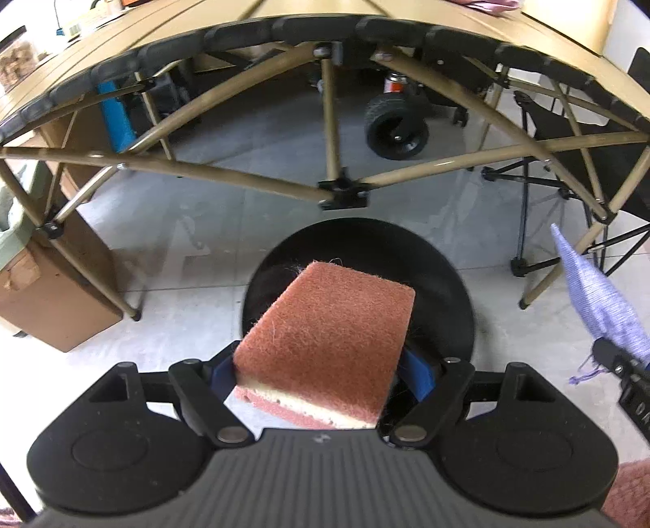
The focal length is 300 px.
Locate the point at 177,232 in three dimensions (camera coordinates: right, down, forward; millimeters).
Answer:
(-349, -93, 664)

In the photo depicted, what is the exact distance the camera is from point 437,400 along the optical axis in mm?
73

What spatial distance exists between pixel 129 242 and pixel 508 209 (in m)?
0.995

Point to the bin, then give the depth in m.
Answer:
[446, 284], 0.302 m

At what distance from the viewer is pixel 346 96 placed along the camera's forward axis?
965 mm

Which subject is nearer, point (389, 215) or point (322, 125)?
point (389, 215)

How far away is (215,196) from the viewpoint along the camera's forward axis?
28.27 inches

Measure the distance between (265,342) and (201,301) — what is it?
0.504 metres

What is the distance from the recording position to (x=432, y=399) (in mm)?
74

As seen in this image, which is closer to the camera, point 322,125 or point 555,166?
point 555,166

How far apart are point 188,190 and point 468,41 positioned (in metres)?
0.779

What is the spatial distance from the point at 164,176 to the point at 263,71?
0.735 metres

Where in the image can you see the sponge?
(325, 336)

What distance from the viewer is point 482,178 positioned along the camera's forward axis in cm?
75.7

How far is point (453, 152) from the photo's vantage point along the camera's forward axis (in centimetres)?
81.2

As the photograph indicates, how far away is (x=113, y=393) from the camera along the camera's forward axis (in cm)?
7.3

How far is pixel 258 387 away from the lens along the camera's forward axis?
0.112 m

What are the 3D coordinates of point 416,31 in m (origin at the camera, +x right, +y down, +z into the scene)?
(0.037, -0.095, 0.088)

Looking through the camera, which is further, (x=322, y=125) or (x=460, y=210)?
(x=322, y=125)
